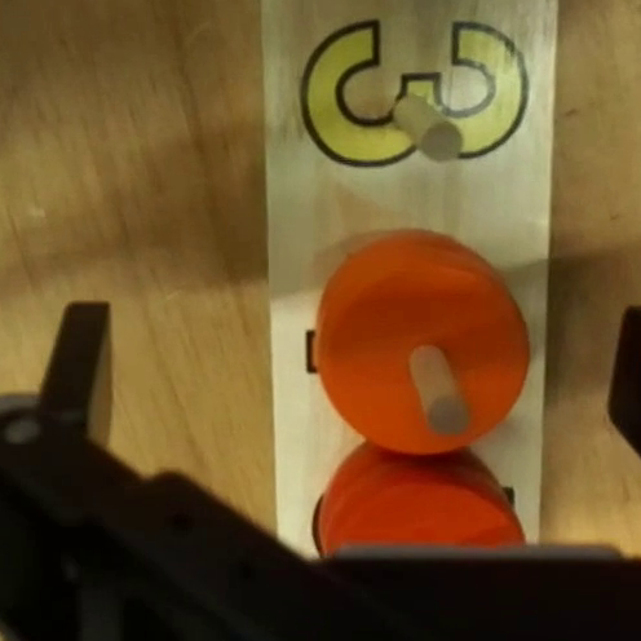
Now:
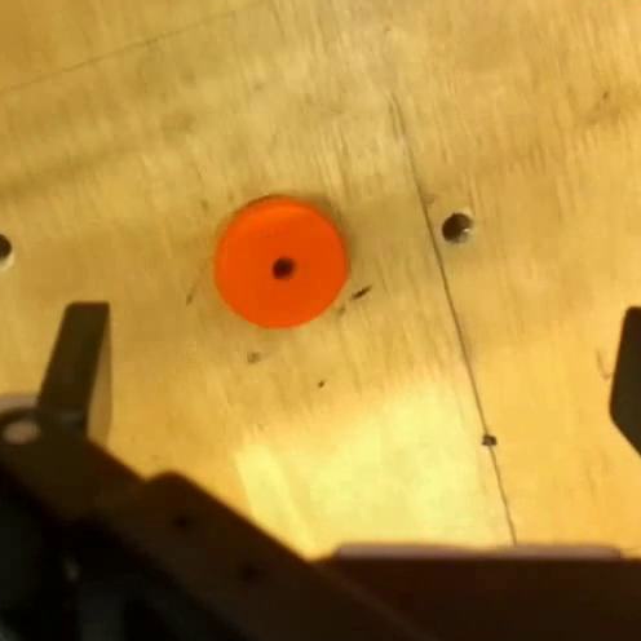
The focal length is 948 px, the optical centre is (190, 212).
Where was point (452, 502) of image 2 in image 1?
out of view
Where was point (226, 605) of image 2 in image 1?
on the gripper
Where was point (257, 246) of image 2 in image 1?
out of view
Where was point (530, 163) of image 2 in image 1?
out of view
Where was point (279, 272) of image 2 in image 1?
out of view
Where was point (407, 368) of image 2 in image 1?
out of view
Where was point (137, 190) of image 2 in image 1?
out of view
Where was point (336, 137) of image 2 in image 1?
out of view
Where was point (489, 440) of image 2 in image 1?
out of view
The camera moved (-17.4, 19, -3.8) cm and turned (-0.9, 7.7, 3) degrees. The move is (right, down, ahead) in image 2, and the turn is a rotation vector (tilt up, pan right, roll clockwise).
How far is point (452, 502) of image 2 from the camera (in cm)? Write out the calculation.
Match in image 1: out of view, so can't triangulate
Depth by eye ≈ 30.1 cm
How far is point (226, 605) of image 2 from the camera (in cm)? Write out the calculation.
Match in image 1: it moves with the camera, so can't triangulate
Depth by eye ≈ 8.0 cm
